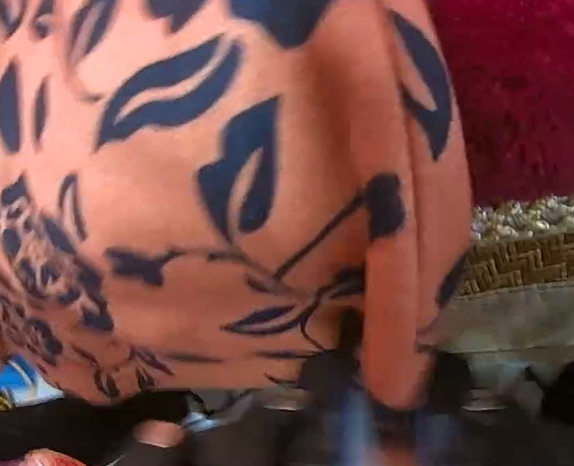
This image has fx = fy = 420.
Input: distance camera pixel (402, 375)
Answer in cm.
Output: About 7.7 centimetres
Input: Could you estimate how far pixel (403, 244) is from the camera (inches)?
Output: About 2.6 inches
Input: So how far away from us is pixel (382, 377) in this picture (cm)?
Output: About 7.9 centimetres
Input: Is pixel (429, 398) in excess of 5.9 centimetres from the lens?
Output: Yep
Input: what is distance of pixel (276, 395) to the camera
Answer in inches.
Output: About 3.3 inches
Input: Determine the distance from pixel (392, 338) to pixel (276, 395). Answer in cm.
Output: About 2.8 centimetres
